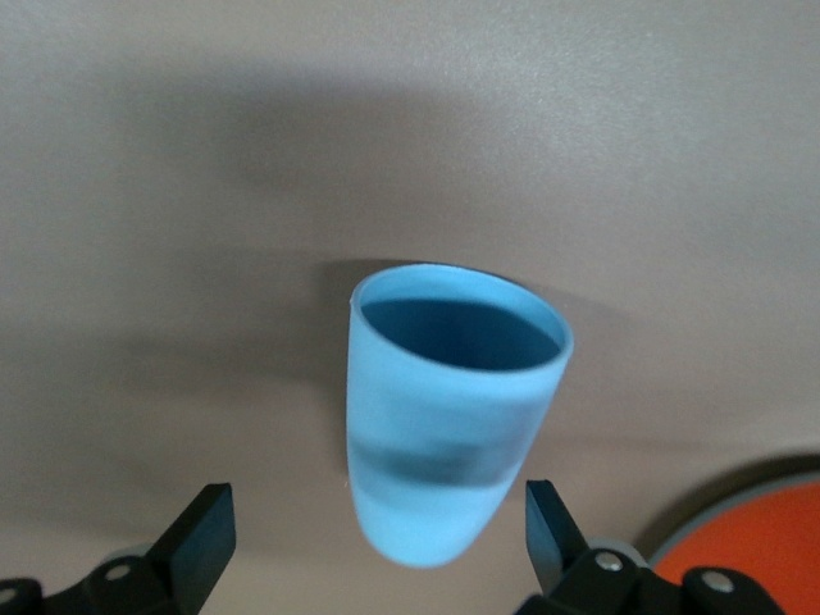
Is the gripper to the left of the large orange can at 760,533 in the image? yes
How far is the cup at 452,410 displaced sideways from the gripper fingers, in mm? right: 23
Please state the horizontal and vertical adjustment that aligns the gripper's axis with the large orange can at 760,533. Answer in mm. right: 169, then down: 49
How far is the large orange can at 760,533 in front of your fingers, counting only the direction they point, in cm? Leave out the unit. 5.2
